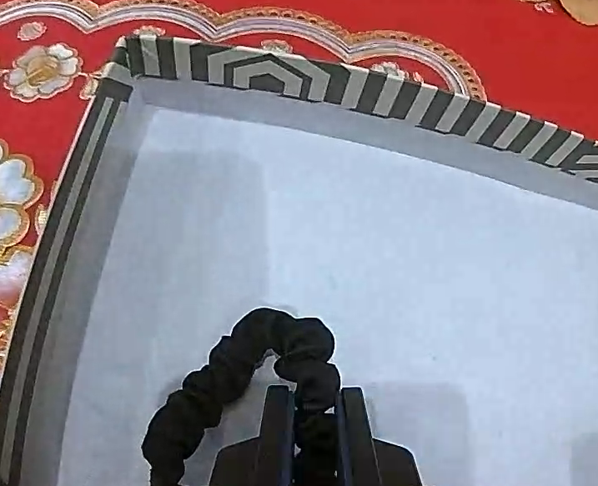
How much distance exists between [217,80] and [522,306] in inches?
4.81

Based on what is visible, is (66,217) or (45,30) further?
(45,30)

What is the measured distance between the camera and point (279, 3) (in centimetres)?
19.7

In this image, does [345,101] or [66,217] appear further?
[345,101]

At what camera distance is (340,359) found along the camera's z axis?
0.146m

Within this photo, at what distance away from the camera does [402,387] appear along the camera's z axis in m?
0.146

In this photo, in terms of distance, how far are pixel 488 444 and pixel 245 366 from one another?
7.9 centimetres

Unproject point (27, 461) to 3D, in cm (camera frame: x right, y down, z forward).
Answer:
(-7.0, 5.5, 11.0)

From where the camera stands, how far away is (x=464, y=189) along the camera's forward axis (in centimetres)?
17.0

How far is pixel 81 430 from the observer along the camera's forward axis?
0.130m

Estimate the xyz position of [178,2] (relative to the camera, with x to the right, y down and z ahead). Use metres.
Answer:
(-0.050, -0.100, 0.192)

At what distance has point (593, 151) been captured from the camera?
147 millimetres

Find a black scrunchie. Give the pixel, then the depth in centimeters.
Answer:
[233,378], 13.3 centimeters

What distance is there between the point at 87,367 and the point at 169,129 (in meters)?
0.080

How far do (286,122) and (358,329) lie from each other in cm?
7.0

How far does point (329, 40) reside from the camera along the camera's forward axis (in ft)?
0.631

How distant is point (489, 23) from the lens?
209mm

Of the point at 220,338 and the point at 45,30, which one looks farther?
the point at 45,30
